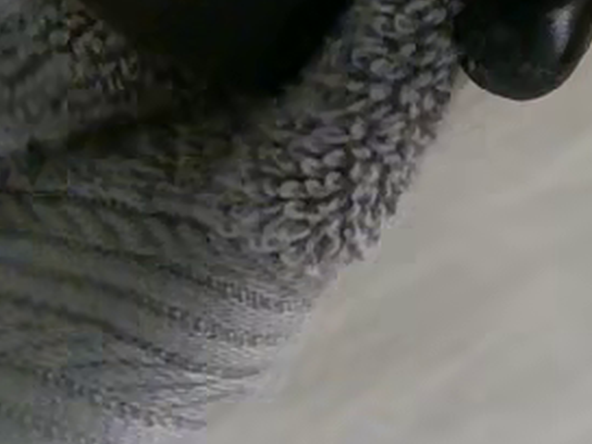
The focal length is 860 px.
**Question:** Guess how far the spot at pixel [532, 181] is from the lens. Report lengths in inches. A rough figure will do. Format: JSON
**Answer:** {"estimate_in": 22}

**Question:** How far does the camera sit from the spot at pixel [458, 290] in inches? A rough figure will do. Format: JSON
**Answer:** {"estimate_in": 22}

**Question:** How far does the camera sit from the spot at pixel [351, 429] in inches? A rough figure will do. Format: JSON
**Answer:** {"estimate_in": 23}

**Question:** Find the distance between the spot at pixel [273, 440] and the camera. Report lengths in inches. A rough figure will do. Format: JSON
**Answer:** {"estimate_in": 24}

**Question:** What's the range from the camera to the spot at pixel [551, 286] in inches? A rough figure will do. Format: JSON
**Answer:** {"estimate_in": 22}

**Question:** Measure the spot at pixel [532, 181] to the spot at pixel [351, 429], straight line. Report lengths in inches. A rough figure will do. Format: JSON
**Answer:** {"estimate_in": 8}

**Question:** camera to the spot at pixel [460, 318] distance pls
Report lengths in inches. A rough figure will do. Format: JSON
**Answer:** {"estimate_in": 22}

